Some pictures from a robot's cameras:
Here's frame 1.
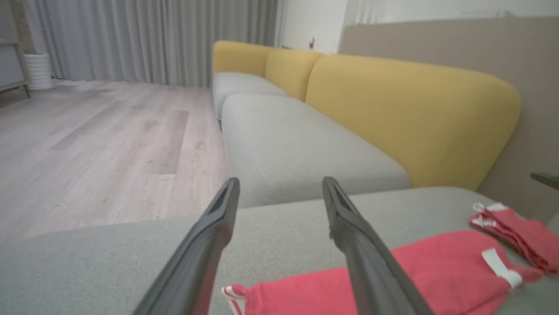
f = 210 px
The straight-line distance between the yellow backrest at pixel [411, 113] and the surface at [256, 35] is 3.126 meters.
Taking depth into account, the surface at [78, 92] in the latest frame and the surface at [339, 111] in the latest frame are 2.744 meters apart.
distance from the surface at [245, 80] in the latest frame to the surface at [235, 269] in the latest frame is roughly 1.953 meters
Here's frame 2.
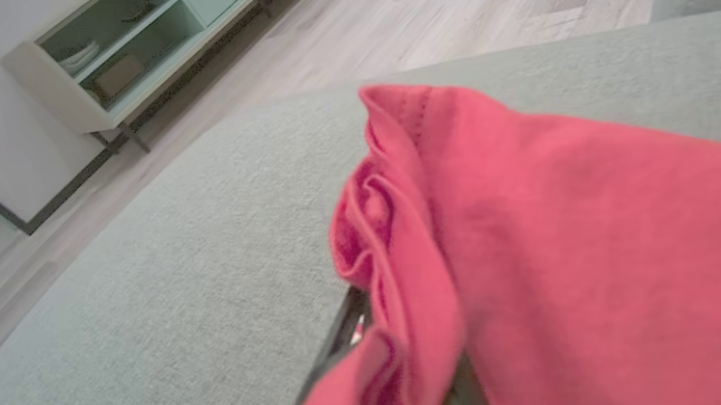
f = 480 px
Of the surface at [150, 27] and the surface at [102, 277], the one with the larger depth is the surface at [150, 27].
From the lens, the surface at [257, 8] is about 2.539 meters away.
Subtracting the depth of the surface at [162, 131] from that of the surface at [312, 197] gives -1.714 meters.
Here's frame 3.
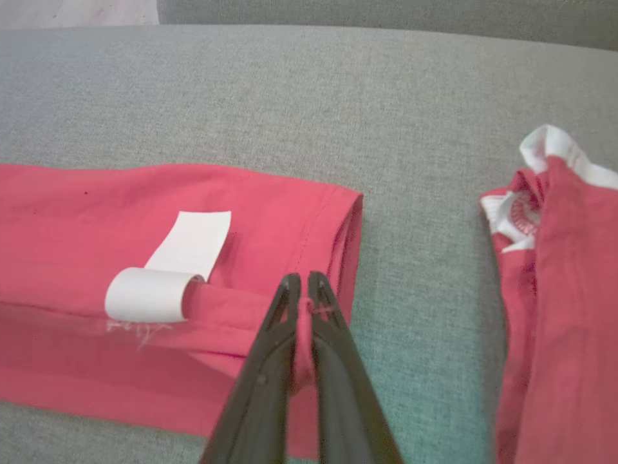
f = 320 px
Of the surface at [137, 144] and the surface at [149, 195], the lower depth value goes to the surface at [149, 195].
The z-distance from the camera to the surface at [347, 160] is 0.182 meters.
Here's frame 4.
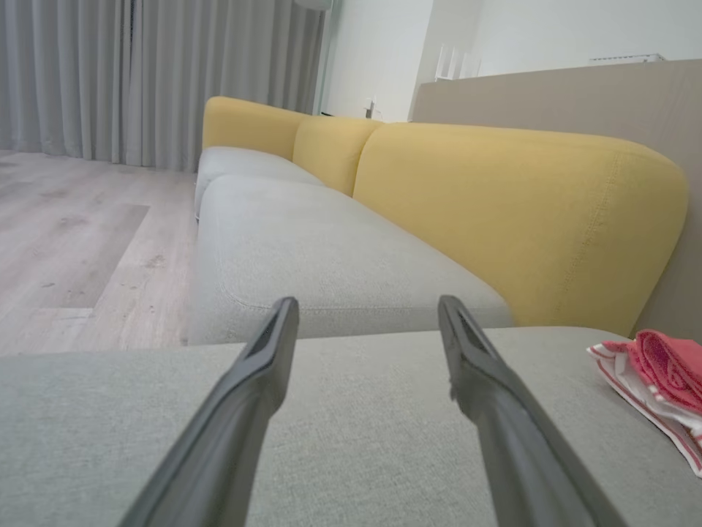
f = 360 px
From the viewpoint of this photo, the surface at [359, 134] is 1.631 meters away.
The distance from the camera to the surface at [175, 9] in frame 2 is 1.956 meters.
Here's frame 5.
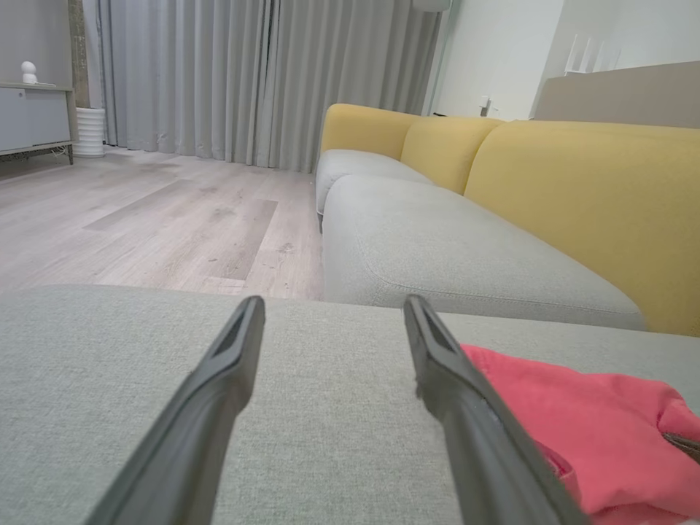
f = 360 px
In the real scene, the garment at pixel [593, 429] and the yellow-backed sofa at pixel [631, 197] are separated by 0.781 meters, point to point.
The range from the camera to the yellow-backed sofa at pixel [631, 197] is 0.804 meters.
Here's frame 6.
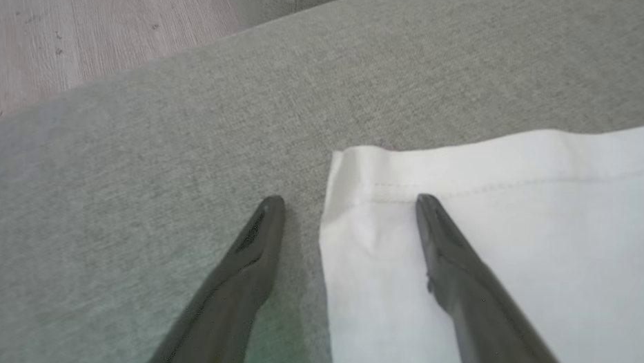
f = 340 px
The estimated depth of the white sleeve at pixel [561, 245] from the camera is 0.100 meters.
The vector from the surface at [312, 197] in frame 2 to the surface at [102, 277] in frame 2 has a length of 0.196 meters.
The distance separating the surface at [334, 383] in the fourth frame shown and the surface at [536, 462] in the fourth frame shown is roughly 0.244 meters.
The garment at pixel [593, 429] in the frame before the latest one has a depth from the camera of 0.227 meters.
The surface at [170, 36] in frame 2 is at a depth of 2.029 meters.
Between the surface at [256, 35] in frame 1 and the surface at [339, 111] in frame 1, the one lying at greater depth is the surface at [256, 35] in frame 1.
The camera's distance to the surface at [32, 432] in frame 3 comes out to 0.136 meters.
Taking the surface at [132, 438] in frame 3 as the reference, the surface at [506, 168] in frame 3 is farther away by 0.042 meters.
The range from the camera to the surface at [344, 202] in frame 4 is 1.212 meters.
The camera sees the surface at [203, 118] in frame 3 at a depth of 0.205 meters.
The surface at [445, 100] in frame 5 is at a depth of 2.961 meters.
